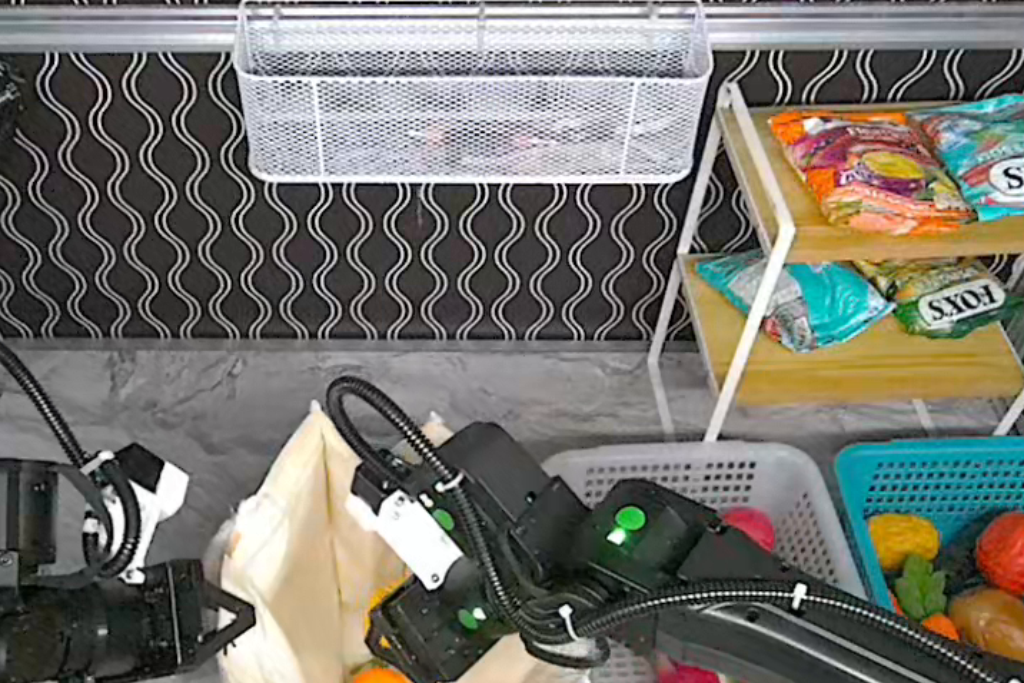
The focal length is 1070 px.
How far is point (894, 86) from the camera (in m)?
1.022
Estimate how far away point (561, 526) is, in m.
0.601
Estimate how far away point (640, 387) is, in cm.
119.7
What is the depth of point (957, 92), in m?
1.022
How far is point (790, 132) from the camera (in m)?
0.889
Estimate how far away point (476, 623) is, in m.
0.661
